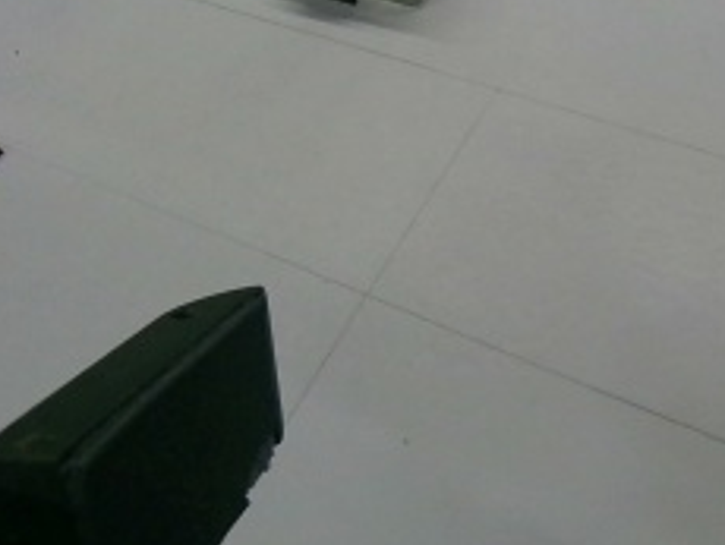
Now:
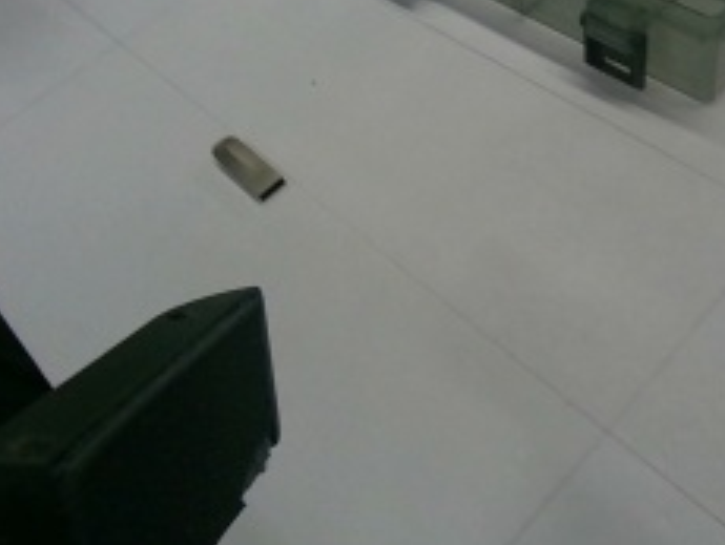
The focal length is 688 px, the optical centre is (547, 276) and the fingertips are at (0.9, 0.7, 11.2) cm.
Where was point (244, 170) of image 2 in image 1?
out of view
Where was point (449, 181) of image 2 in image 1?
[181, 117]
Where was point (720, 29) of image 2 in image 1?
out of view
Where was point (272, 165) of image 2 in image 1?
out of view
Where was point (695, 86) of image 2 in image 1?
out of view
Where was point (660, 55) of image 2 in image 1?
out of view
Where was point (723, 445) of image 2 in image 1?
[471, 280]
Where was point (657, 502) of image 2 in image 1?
[420, 340]
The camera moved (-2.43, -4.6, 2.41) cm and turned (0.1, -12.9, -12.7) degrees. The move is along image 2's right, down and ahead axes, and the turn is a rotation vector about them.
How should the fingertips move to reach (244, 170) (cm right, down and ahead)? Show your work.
Match in image 1: out of view, so can't triangulate
Depth: about 27.0 cm
Right of the camera = (x - centre x) * depth / focal length = (244 - 547) * 27.0 / 688 = -11.9 cm
Down from the camera = (y - centre y) * depth / focal length = (170 - 276) * 27.0 / 688 = -4.2 cm
From the fingertips = (right, down, depth) - fingertips = (-11.9, -4.2, 27.0) - (0.9, 0.7, 11.2) = (-12.8, -4.9, 15.8) cm
If I closed now, would that point be between the fingertips? no
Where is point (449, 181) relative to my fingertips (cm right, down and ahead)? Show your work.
Match in image 1: (181, 117)
Lens distortion: small
Corrected for the turn = (181, 117) rotated by (-0.1, 12.9, 12.7) degrees = (399, 77)
Shift in y = 77 - 181 = -104 px
Pixels from centre = 77 - 276 = -199 px
Depth = (focal length * move down - pixels from centre * move ahead) / shift = (688 * (-4.6) - (-199) * 2.41) / (-104) = (-3164.8 - (-479.59)) / (-104) = -2685.21 / (-104) = 25.8 cm
Right of the camera = (x - centre x) * depth / focal length = (449 - 547) * 25.8 / 688 = -3.7 cm
Down from the camera = (y - centre y) * depth / focal length = (181 - 276) * 25.8 / 688 = -3.6 cm
From the fingertips = (right, down, depth) - fingertips = (-3.7, -3.6, 25.8) - (0.9, 0.7, 11.2) = (-4.6, -4.3, 14.6) cm
If I closed now, would that point be between the fingertips? no
